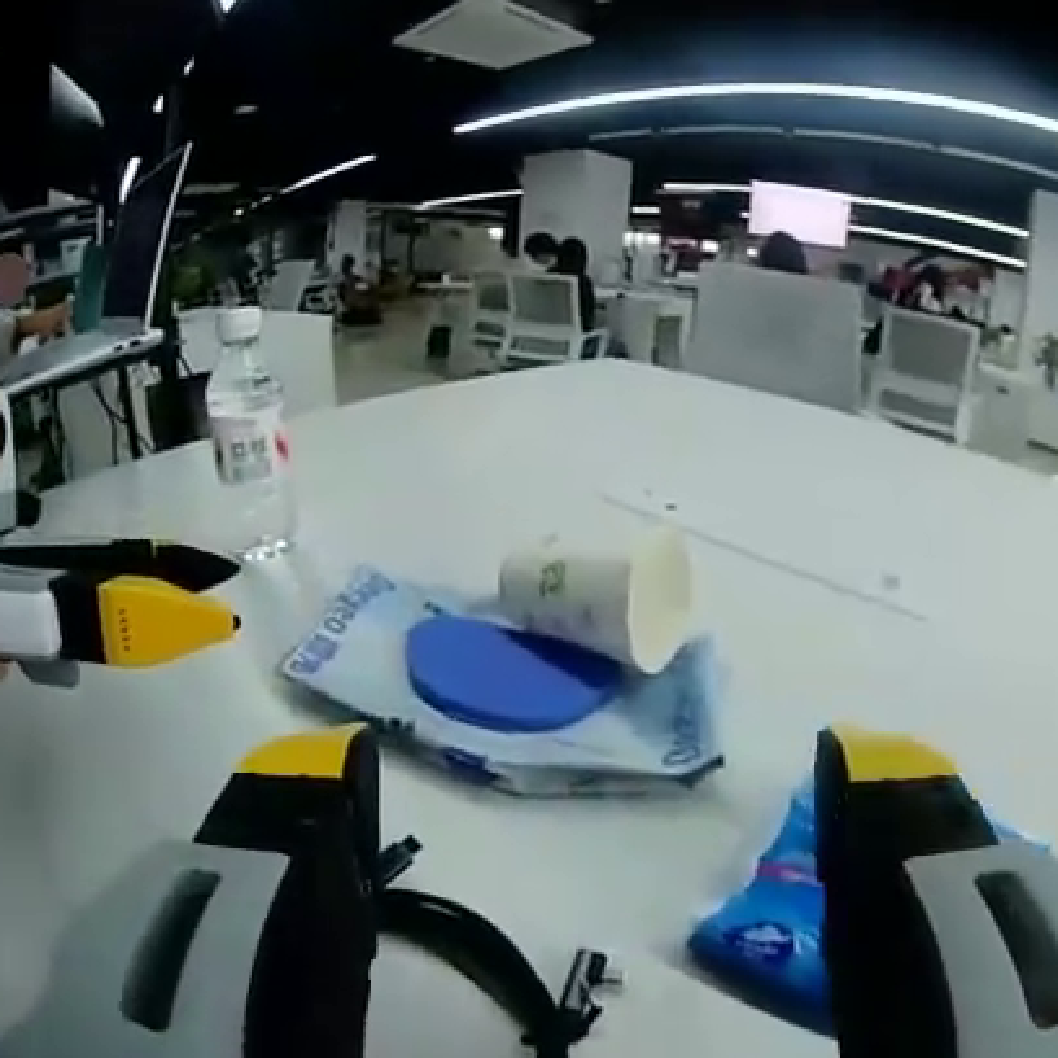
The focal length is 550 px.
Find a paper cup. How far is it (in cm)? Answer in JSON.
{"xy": [621, 605], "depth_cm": 23.8}
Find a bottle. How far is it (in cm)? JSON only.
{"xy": [245, 398], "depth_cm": 30.1}
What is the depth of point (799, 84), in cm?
306.9
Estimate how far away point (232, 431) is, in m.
0.302
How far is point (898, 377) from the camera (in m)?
2.129
